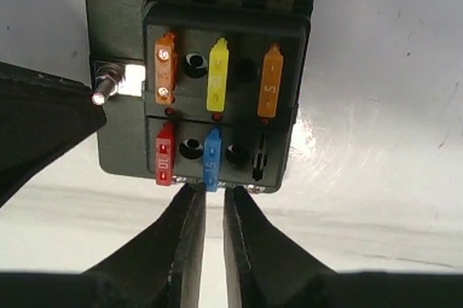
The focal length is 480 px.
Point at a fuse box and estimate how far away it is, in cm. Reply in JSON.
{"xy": [201, 34], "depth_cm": 13.3}
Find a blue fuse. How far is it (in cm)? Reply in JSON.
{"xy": [212, 149], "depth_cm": 14.5}
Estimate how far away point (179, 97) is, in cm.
14.4
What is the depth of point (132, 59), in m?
0.157
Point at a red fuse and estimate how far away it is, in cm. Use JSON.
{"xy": [166, 139], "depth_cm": 14.6}
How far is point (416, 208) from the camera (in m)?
0.185
